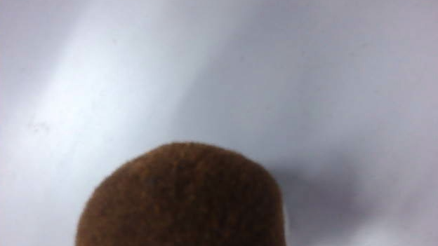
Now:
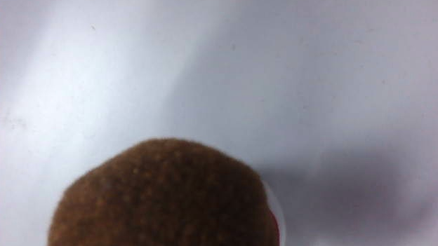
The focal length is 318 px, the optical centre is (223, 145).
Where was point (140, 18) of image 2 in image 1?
[156, 34]
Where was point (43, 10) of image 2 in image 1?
[67, 25]
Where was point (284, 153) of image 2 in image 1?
[284, 157]
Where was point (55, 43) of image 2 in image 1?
[77, 55]
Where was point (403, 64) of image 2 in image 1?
[390, 77]
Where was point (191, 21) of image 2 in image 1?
[201, 37]
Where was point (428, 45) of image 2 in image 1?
[413, 61]
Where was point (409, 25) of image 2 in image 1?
[396, 43]
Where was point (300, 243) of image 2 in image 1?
[298, 239]
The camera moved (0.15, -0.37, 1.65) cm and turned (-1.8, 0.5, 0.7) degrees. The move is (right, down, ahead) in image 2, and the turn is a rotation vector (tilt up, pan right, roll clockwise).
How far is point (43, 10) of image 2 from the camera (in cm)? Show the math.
Same point in image 1: (67, 25)
Lens distortion: small
With the camera's turn undone = (67, 25) rotated by (1.8, -0.5, -0.7) degrees = (60, 15)
Parallax in x = 60 - 43 = 17 px
Pixels from centre = 60 - 223 = -163 px
Depth = (focal length * move right - pixels from centre * move ahead) / parallax = (318 * 0.15 - (-163) * 1.65) / 17 = (47.7 - (-268.95)) / 17 = 316.65 / 17 = 18.6 cm
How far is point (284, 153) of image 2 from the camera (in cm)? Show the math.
Same point in image 1: (284, 157)
Lens distortion: small
With the camera's turn undone = (284, 157) rotated by (1.8, -0.5, -0.7) degrees = (281, 146)
Parallax in y = 146 - 153 = -7 px, too small to triangulate
Estimated depth ~ 15.5 cm
